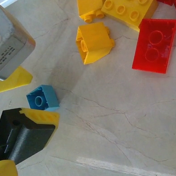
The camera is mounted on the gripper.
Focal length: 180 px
Operator: Could you tell me how long the red brick at x=155, y=45 is in the real world? Give it in millimetres. Roughly is fine. Format: JSON
Robot: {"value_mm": 48}
Operator: Before I do anything, I need to know how wide the red brick at x=155, y=45 is. Give it in millimetres. Roughly is fine. Format: JSON
Robot: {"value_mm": 32}
Operator: The red brick at x=155, y=45 is how far from the camera? Give it in millimetres. Roughly is fine. Format: JSON
Robot: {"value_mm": 162}
